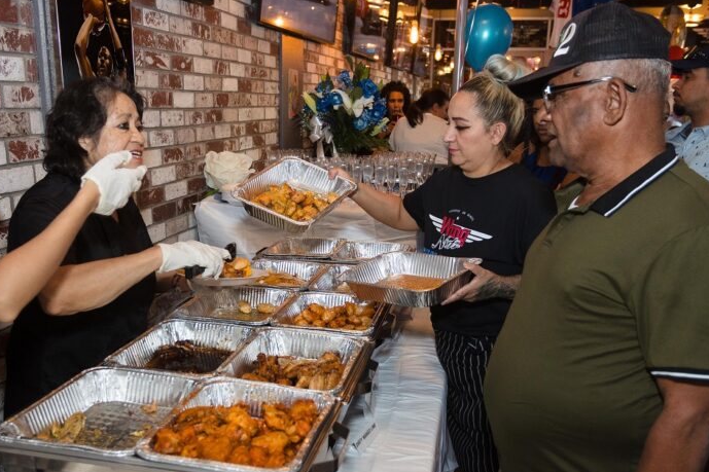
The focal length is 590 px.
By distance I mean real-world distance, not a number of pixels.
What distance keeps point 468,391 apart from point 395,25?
6.69 m

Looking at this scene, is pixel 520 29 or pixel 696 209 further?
pixel 520 29

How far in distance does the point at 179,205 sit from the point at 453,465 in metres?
1.95

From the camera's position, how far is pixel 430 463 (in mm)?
1629

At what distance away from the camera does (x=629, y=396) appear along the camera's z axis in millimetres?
1307

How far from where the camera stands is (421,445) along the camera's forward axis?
172cm

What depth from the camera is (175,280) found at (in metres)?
2.33

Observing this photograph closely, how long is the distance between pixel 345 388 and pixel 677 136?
9.16 feet

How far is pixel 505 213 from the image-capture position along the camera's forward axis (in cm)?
225

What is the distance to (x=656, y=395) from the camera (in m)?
1.30

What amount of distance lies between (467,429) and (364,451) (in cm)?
81

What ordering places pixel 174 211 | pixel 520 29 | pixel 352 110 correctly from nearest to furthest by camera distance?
pixel 174 211 < pixel 352 110 < pixel 520 29

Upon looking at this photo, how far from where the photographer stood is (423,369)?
7.46ft

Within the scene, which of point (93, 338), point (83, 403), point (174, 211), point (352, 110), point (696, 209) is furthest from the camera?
point (352, 110)

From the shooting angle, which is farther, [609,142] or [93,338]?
[93,338]

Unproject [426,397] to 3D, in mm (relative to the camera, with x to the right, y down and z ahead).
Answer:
(249, 562, 2033)

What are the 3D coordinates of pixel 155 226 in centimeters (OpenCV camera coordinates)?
(-101, -4, 300)

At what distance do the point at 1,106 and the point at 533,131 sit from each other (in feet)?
9.58

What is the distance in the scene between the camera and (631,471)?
136cm

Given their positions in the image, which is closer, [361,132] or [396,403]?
[396,403]

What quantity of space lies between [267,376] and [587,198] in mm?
985

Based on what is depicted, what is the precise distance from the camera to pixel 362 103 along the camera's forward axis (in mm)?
4148

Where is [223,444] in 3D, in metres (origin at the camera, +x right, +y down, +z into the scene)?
(-0.28, 0.44, 1.22)
